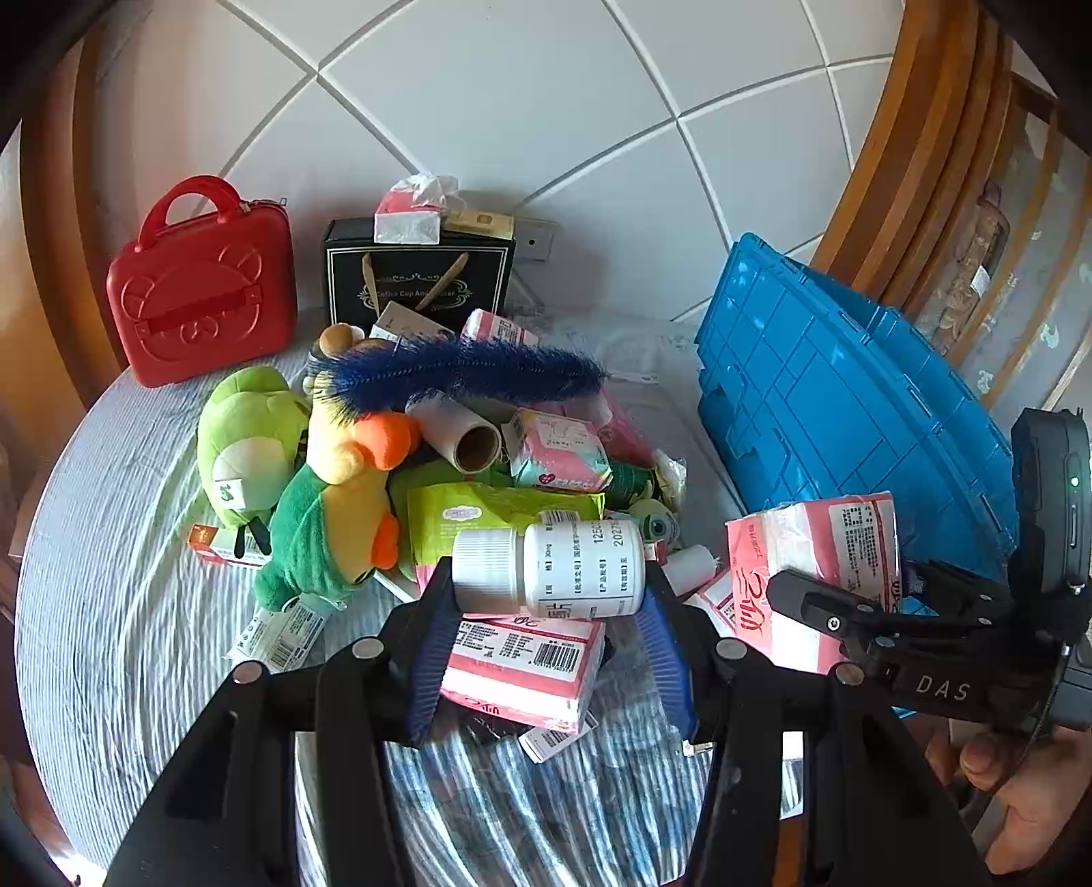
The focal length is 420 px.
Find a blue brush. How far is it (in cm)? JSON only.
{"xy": [366, 380], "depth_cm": 27.7}
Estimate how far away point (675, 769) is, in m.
0.307
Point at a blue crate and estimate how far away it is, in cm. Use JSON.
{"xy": [824, 396], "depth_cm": 34.9}
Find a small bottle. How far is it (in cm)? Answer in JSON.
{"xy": [566, 571], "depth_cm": 10.4}
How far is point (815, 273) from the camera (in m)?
0.508
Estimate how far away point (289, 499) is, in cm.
26.4
